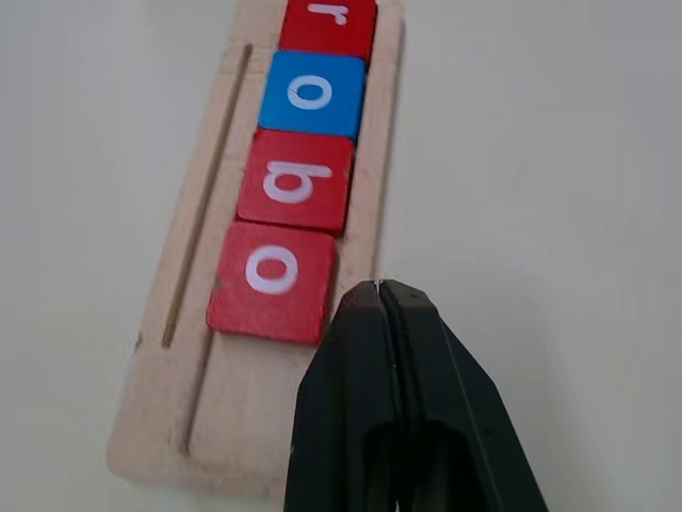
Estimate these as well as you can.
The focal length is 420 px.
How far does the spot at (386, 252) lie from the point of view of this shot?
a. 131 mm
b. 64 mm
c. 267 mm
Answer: a
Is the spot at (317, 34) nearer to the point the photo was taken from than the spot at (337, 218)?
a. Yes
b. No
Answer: b
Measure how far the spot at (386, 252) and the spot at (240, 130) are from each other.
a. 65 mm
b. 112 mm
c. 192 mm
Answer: a
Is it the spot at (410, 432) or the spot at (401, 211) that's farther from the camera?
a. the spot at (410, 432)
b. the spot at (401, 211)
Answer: b
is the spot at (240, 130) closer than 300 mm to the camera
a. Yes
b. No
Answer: a
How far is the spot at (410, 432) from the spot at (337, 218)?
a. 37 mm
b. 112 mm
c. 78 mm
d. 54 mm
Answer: c
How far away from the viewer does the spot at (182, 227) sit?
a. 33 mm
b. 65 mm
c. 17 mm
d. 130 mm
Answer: d
